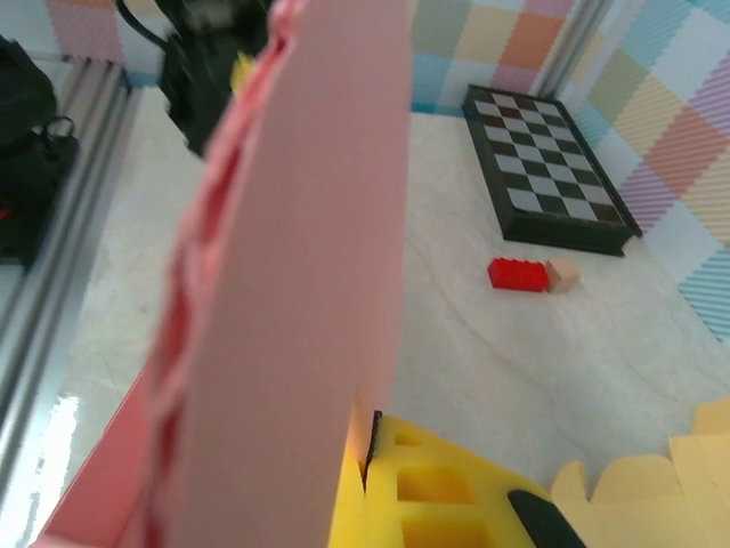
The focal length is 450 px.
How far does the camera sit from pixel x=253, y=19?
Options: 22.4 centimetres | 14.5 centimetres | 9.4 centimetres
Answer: 22.4 centimetres
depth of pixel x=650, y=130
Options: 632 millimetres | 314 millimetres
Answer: 632 millimetres
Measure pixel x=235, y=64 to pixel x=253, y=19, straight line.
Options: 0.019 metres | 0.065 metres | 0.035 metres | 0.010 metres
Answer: 0.035 metres
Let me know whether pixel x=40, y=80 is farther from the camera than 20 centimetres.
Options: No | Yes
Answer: Yes
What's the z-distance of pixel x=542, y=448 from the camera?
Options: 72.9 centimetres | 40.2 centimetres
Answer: 40.2 centimetres
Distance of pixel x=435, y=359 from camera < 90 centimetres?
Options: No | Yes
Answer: Yes
